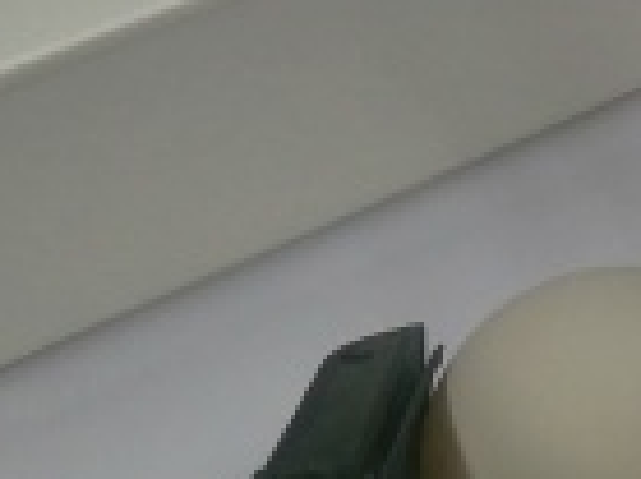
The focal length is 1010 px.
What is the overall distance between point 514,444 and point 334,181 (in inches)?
6.86

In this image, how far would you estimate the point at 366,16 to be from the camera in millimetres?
212

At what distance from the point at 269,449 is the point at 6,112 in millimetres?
97

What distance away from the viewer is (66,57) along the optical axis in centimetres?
19.0

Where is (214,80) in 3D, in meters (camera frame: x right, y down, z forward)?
(-0.019, -0.031, 0.209)

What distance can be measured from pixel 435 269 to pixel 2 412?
113 millimetres

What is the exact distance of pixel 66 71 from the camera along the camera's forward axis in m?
0.193

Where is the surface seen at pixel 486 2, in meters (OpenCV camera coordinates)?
(0.037, -0.051, 0.223)

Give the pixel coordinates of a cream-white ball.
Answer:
(620, 472)

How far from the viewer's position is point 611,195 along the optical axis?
26.8 centimetres

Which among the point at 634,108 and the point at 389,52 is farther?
the point at 634,108

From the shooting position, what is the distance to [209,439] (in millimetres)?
249

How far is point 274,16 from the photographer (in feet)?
0.665

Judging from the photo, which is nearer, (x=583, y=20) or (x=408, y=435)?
(x=408, y=435)

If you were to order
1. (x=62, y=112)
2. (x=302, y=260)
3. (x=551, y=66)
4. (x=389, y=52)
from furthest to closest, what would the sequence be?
(x=302, y=260) > (x=551, y=66) > (x=389, y=52) > (x=62, y=112)

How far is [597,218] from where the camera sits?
26.5 cm

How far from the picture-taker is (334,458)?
7.9cm

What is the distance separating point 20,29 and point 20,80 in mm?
118
